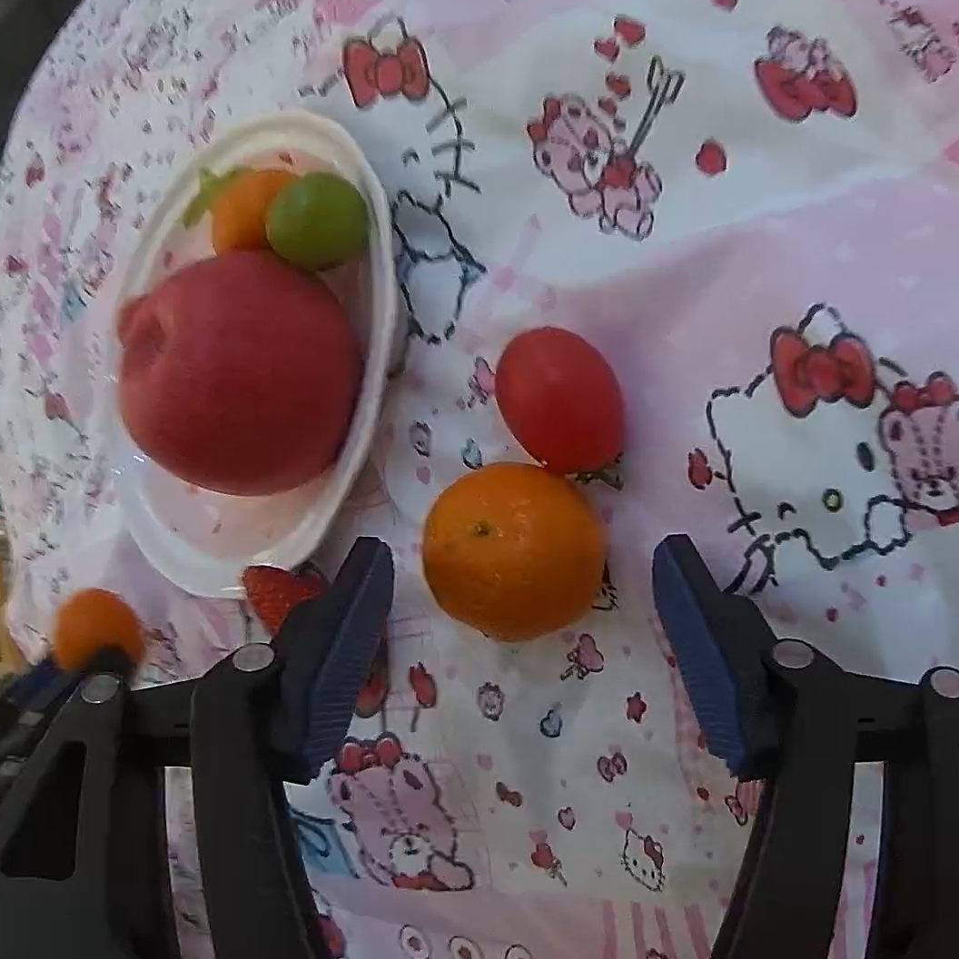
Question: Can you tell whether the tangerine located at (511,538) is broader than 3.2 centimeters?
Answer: yep

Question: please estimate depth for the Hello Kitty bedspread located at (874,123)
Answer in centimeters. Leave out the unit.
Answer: 10.6

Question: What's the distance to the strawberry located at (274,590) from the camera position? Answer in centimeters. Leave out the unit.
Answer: 15.0

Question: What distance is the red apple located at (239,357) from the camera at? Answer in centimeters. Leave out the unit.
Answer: 14.0

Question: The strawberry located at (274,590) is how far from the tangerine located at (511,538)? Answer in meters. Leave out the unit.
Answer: 0.083

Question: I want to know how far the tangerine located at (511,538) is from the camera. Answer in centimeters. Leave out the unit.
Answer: 11.8

